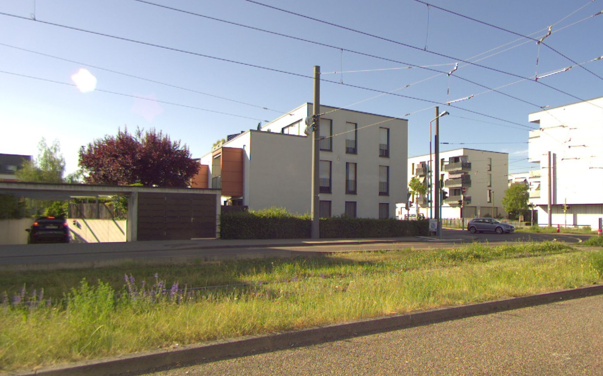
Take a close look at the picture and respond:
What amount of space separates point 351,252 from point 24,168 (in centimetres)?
5096

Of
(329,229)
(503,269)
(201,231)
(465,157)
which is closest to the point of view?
(503,269)

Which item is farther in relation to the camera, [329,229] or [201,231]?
[329,229]

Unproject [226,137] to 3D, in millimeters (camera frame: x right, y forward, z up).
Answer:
(-6161, 34440, 3986)

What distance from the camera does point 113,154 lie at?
26.8 metres

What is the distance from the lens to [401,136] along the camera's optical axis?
111 ft

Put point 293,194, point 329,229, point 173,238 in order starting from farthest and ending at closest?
point 293,194 > point 329,229 > point 173,238

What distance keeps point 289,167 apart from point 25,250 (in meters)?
16.4

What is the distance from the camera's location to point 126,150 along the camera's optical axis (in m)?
27.6

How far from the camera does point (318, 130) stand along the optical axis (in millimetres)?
29932

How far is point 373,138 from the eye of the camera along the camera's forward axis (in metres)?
32.2

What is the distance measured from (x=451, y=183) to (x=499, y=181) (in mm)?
11511

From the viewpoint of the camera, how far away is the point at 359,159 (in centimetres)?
3145

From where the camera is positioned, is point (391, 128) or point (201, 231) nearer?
point (201, 231)

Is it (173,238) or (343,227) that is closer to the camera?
(173,238)

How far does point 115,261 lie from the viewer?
37.8 ft

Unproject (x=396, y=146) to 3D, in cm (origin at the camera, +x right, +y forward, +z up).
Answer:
(771, 3336, 320)

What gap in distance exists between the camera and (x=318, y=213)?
29.6 metres

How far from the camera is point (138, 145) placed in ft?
92.1

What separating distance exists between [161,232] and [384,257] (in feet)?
41.7

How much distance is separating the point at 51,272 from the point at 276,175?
749 inches

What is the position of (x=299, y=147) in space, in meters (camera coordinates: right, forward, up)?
(-0.10, 29.01, 2.72)

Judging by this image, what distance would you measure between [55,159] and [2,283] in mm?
50508
